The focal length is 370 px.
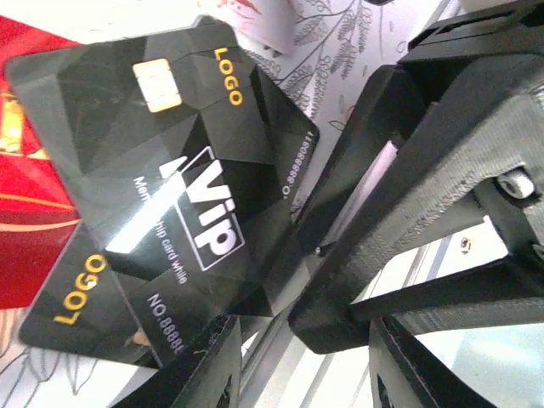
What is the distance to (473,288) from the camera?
0.089 metres

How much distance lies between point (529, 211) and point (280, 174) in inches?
2.69

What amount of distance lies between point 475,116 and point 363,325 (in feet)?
0.188

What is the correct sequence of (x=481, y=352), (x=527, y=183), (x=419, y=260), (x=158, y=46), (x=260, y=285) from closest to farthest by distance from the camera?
(x=527, y=183), (x=158, y=46), (x=260, y=285), (x=419, y=260), (x=481, y=352)

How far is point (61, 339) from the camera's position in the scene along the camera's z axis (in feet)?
0.257

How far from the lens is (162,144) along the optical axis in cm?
9.0

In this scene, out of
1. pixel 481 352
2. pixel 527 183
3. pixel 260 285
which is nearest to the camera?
pixel 527 183

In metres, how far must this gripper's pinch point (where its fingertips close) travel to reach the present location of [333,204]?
0.045

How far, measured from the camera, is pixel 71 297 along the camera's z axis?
79 millimetres

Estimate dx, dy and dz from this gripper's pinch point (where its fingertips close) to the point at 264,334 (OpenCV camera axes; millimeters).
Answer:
(-11, 7, 23)

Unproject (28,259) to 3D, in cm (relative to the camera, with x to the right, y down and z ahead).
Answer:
(-4.7, 1.1, 7.4)

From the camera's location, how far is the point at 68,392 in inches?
3.21

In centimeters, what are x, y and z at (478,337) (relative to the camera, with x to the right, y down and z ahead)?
(14.8, 9.6, 25.2)

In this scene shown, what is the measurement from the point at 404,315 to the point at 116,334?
69 mm

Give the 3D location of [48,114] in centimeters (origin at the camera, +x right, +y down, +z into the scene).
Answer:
(-4.3, -1.7, 7.4)

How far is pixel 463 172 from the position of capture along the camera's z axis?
0.222 ft

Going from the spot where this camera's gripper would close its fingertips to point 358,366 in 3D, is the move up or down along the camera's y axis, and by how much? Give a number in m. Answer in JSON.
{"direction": "down", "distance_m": 0.034}

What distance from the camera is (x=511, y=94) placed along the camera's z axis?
59 mm

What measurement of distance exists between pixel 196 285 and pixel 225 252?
0.012 m

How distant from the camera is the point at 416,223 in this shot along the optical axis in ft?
0.250

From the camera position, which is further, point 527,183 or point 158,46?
point 158,46

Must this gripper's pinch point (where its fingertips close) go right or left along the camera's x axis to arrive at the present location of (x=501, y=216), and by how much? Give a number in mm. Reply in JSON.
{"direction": "right", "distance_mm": 44}

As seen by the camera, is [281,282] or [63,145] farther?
[281,282]

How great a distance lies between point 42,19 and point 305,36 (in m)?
0.075

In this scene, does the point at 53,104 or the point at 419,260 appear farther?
the point at 419,260

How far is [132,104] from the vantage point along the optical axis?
85 millimetres

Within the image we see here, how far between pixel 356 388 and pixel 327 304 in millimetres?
84
